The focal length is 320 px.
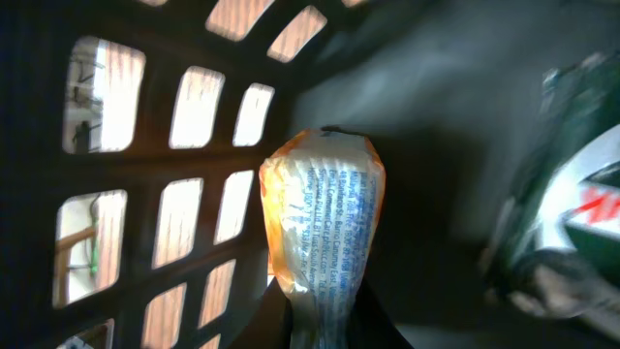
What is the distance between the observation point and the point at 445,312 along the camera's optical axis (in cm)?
10.7

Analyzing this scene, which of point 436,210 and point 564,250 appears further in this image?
point 436,210

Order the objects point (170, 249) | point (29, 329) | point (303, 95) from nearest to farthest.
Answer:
point (29, 329) → point (170, 249) → point (303, 95)

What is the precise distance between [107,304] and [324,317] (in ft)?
0.17

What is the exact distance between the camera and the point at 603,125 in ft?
0.22

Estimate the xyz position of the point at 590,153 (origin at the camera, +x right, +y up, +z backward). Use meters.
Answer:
(0.061, 0.005, -0.069)

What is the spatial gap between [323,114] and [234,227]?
0.05 meters

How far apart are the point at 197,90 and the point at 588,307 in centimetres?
10.5

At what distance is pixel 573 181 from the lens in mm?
71

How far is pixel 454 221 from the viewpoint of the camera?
0.334 feet

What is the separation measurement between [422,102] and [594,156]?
0.05 meters

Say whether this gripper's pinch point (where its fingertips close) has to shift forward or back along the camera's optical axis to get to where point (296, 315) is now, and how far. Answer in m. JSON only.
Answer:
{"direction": "back", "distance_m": 0.023}

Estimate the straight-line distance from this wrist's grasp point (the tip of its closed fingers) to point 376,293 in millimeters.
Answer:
33

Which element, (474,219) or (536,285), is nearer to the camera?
(536,285)

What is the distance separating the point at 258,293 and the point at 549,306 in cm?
10.0

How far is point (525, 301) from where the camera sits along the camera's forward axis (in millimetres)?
77

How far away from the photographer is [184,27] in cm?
6.5

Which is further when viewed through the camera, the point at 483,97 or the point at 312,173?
the point at 483,97

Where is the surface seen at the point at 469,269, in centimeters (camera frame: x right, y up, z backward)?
(5.1, -3.0, -10.2)

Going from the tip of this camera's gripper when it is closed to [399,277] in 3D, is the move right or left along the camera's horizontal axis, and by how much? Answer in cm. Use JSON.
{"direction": "right", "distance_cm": 3.2}

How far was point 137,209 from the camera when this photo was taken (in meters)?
0.07

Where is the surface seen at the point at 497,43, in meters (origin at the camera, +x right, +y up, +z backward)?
(0.053, 0.038, -0.090)

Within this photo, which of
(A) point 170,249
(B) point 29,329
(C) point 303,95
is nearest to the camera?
(B) point 29,329

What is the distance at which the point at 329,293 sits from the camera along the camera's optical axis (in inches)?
2.74

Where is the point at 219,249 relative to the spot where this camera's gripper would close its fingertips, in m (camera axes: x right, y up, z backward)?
(-0.030, 0.009, -0.010)

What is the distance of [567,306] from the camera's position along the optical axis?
74 mm

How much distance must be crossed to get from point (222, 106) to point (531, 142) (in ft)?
0.29
